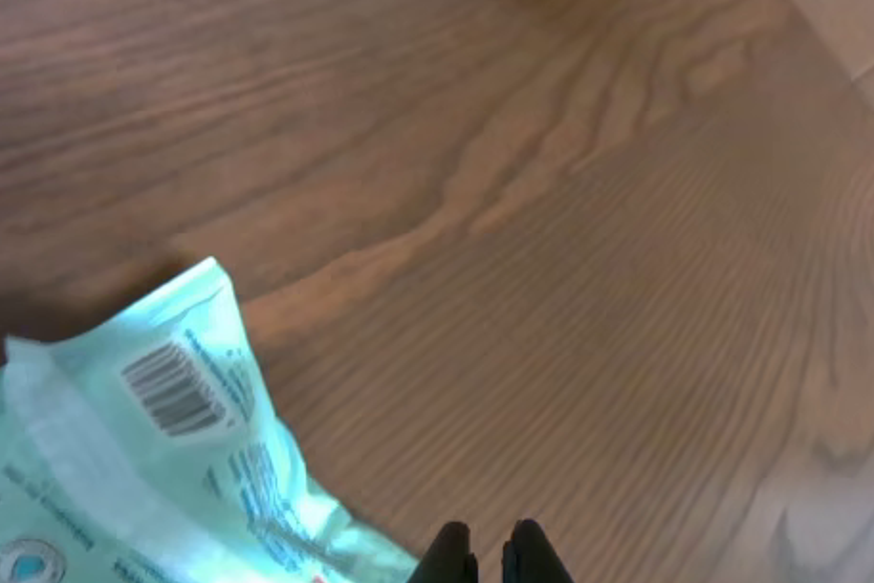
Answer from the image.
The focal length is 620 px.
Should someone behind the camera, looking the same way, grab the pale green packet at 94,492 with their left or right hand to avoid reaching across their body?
left

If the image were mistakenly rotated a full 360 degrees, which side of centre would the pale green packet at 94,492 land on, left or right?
left

